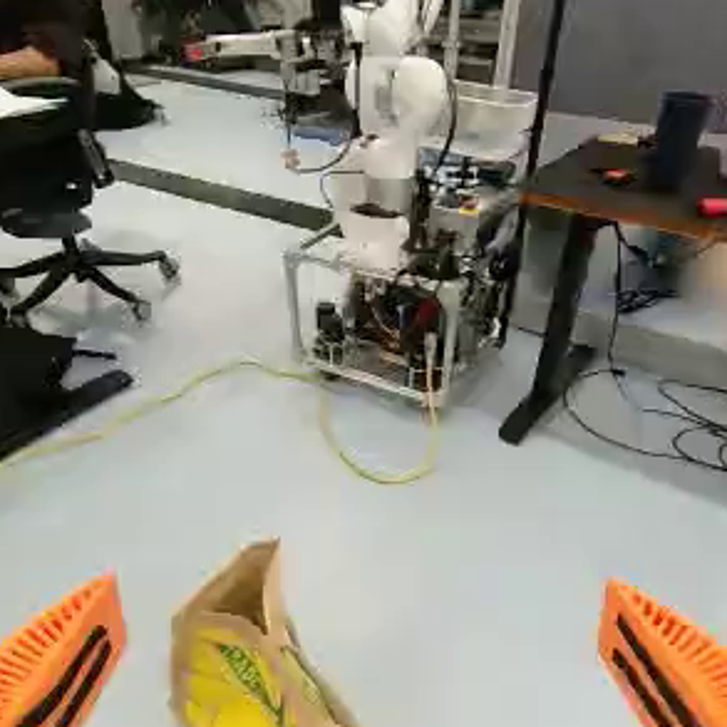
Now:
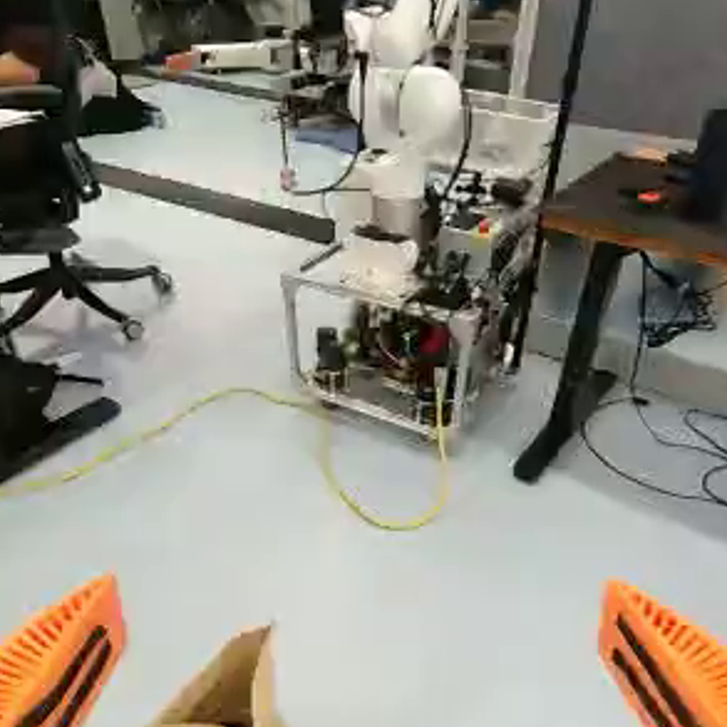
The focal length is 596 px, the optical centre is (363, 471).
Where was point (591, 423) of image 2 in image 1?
[572, 391]
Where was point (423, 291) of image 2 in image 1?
[414, 264]
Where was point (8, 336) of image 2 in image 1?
[24, 315]
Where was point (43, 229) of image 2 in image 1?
[60, 213]
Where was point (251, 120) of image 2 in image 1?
[251, 117]
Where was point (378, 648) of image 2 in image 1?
[373, 582]
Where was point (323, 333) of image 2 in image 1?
[322, 308]
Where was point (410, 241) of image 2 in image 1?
[402, 218]
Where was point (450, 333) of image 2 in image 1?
[440, 304]
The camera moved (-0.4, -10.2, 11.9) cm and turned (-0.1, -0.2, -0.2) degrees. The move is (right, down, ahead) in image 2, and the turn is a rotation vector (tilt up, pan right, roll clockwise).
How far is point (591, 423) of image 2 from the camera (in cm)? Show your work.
Same point in image 1: (572, 391)
Lens distortion: small
Without the rotation = (572, 391) rotated by (0.1, 0.2, 0.2) degrees = (575, 391)
Parallax in y = 391 - 423 = -32 px
Pixels from centre = 391 - 471 = -80 px
Depth = (focal length · move down - pixels from centre · move ahead) / parallax = (596 · (-10.2) - (-80) · 11.9) / (-32) = (-6079.2 - (-952)) / (-32) = -5127.2 / (-32) = 160.2 cm
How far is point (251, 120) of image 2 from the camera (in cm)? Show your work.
Same point in image 1: (251, 117)
Lens distortion: small
Without the rotation = (251, 117) rotated by (0.1, 0.2, 0.2) degrees = (254, 115)
Parallax in y = 115 - 120 = -5 px, too small to triangulate
Depth ≈ 429.8 cm
